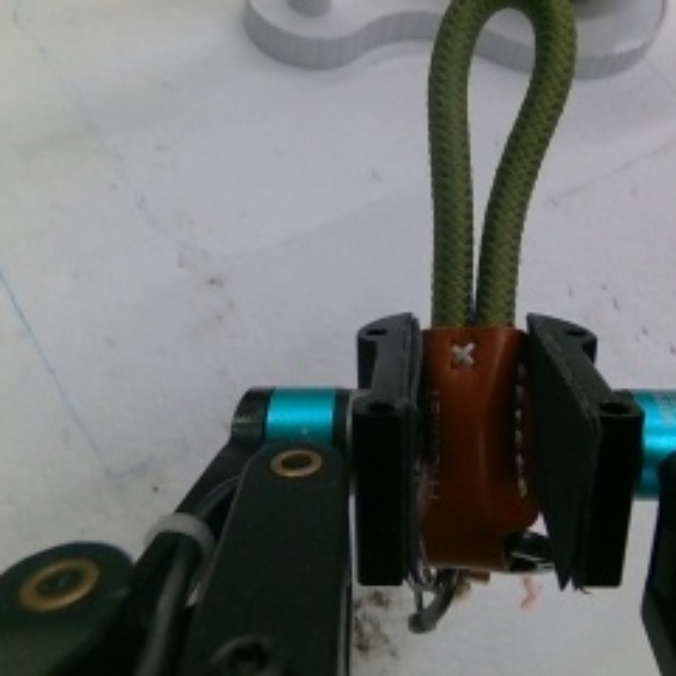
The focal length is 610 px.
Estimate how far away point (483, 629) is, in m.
0.192
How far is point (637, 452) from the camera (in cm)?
7.6
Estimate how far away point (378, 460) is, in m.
0.077
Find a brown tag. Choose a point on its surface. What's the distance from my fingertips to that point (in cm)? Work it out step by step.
Where the fingertips would meet: at (463, 378), depth ≈ 11.4 cm
Brown tag: at (474, 485), depth ≈ 9.3 cm
Ahead = object depth - fingertip depth = 9.3 - 11.4 = -2.1 cm
Right of the fingertips ≈ 0.0 cm
Down from the fingertips ≈ 1.5 cm
Distance = √(ahead² + right² + down²) = √((-2.1)² + 0.0² + 1.5²) = 2.6 cm
